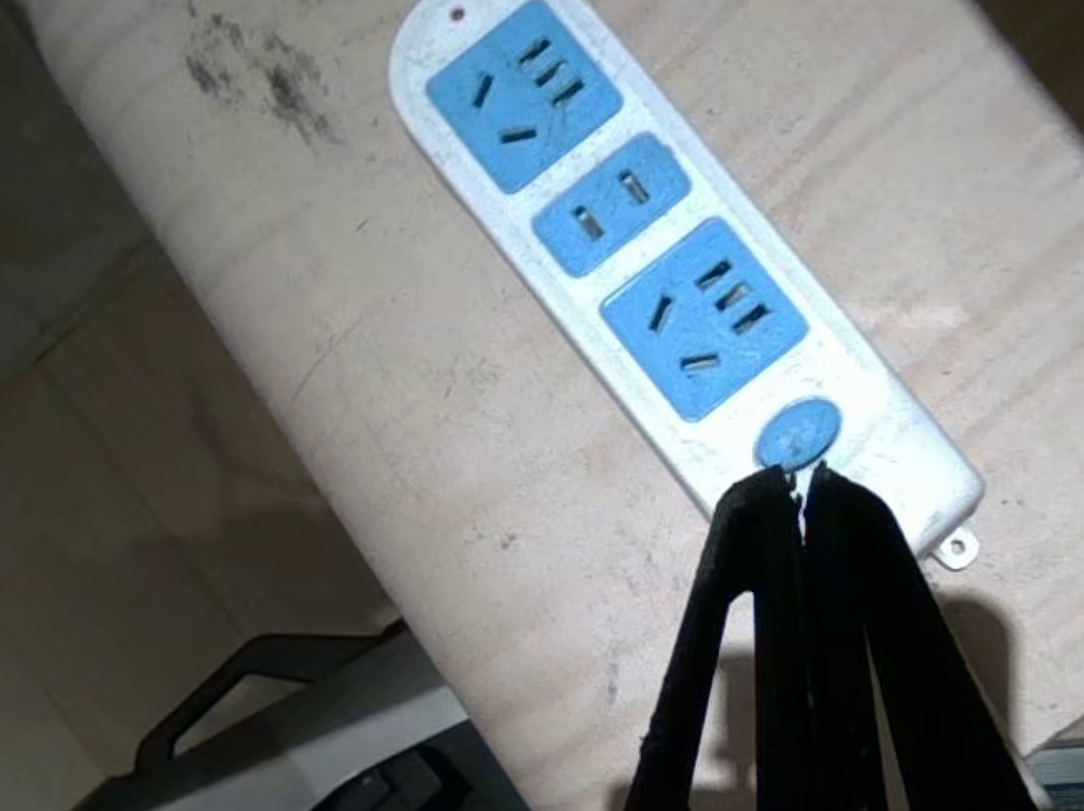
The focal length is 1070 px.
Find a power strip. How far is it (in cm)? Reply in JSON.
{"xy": [739, 367], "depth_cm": 24.0}
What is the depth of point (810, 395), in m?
0.237
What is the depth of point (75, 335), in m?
1.093
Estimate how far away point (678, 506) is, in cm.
24.3
